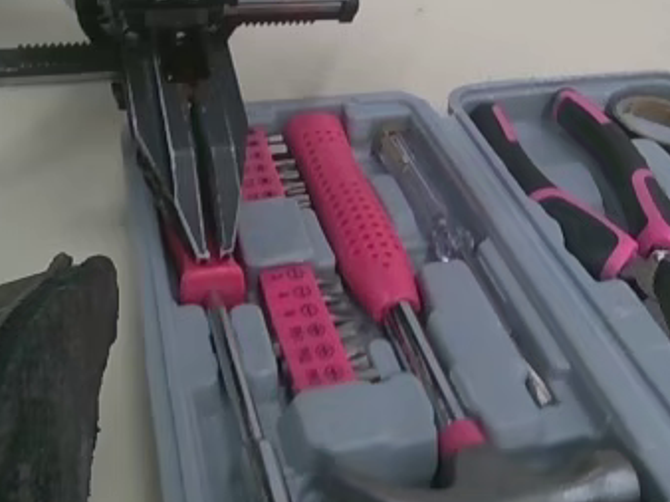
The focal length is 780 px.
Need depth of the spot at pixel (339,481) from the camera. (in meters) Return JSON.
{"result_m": 0.182}
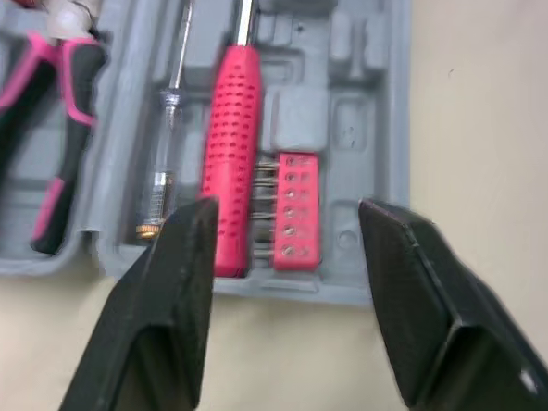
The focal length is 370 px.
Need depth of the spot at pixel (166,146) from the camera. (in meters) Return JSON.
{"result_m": 0.154}
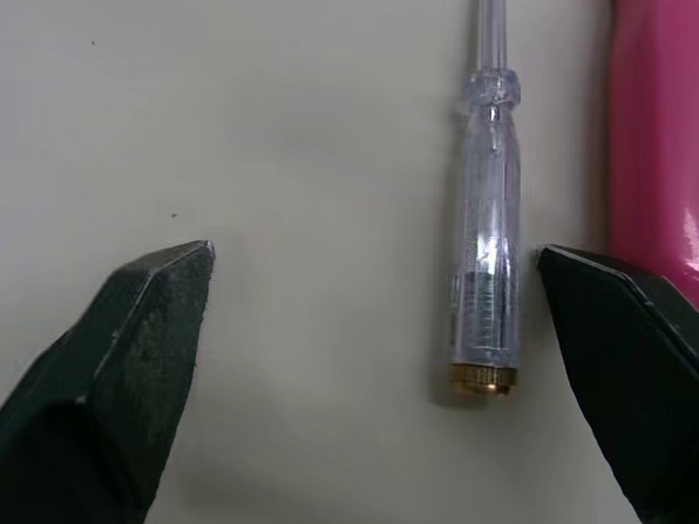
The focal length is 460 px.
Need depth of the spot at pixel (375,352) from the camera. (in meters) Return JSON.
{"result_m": 0.093}
